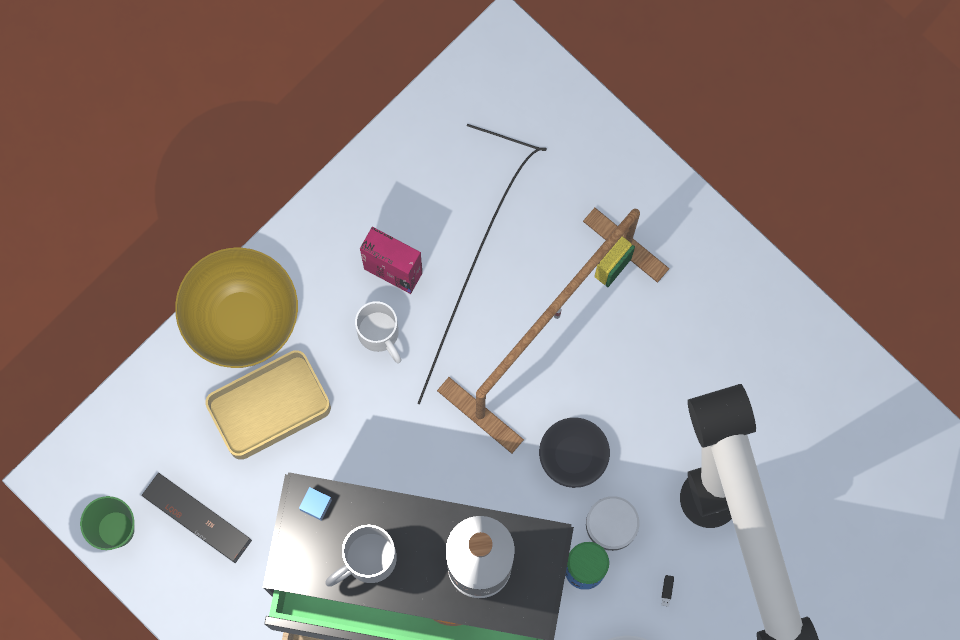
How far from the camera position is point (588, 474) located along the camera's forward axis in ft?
12.781

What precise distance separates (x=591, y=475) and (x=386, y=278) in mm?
464

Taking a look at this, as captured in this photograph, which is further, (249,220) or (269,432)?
(249,220)

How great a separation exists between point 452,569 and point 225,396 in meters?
0.945

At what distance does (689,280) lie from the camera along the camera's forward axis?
3.969m

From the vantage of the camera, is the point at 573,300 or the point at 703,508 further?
the point at 573,300

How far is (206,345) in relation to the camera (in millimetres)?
3918

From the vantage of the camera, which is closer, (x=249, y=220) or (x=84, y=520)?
(x=84, y=520)

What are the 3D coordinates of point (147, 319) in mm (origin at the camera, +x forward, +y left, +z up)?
(4619, 637, 1)

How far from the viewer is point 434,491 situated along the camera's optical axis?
3901 millimetres

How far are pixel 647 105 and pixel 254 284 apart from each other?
1.085m

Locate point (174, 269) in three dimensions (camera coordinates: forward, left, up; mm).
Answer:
(4638, 588, 97)

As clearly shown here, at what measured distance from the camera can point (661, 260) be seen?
3.975 m

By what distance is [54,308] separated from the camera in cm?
462.3

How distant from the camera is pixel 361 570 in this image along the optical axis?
331.1 cm

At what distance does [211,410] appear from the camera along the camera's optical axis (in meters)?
3.918

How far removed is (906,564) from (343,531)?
1.043 meters
